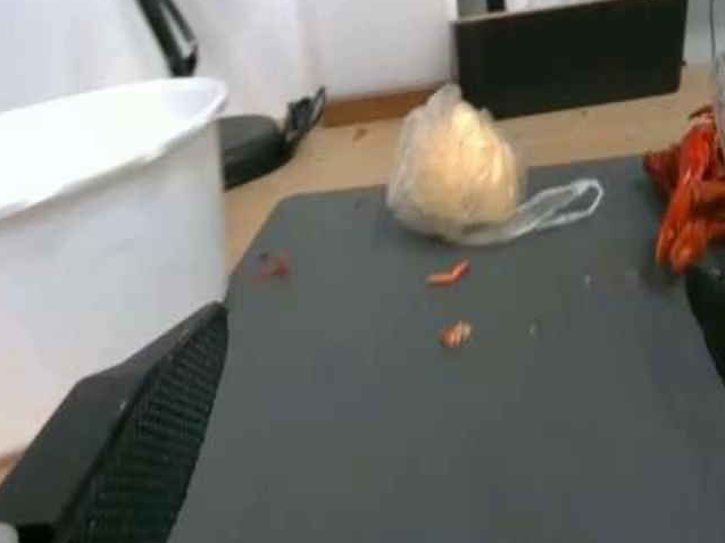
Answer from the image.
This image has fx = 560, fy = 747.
Q1. closer to camera: the pale wad located at (456,166) or the big white bowl located at (9,236)?
A1. the big white bowl

Q2. Please report the distance between the lens and the spot at (560,459). Give it in inches.
A2. 7.9 inches

Q3. Check whether the spot at (458,57) lies at a greater depth than the spot at (565,372). Answer yes or no.
A3. yes

Q4. which is deeper the spot at (467,149) or the spot at (90,533)
A4. the spot at (467,149)

Q5. Camera distance of the spot at (447,174)? Give it in inches.
A5. 13.3 inches

Q6. depth of the spot at (557,241)
Give it in inches.
A6. 13.1 inches

Q7. how far is it the big white bowl located at (9,236) to the pale wad located at (456,166)
Give it in inches.
A7. 9.0 inches

